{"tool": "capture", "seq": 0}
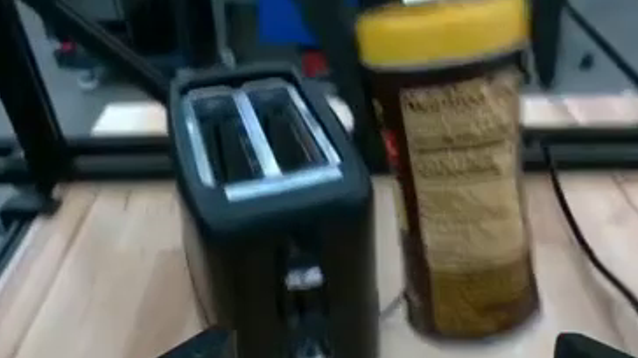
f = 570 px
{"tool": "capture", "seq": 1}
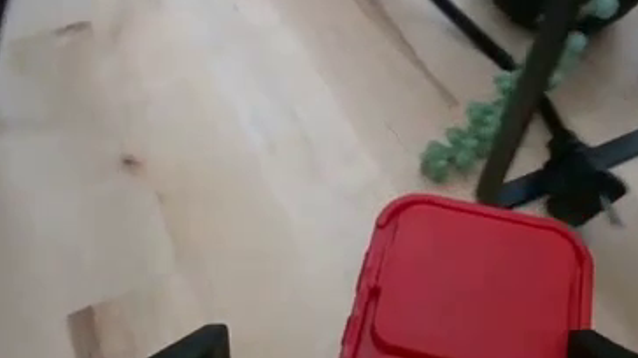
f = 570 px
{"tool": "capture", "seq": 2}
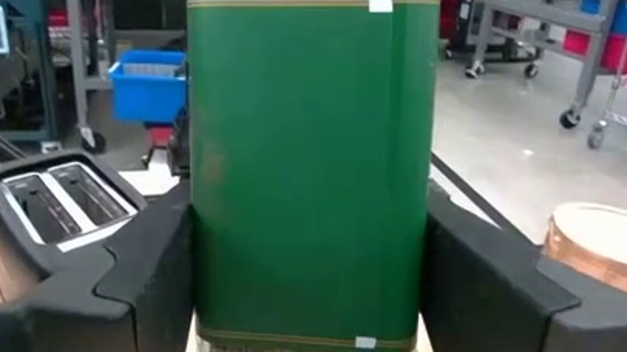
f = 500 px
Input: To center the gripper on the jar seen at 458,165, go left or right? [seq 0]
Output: right
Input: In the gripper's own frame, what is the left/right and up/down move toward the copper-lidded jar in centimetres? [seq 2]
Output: 16.6 right, 9.2 down
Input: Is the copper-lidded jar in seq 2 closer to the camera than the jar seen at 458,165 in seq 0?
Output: Nope.
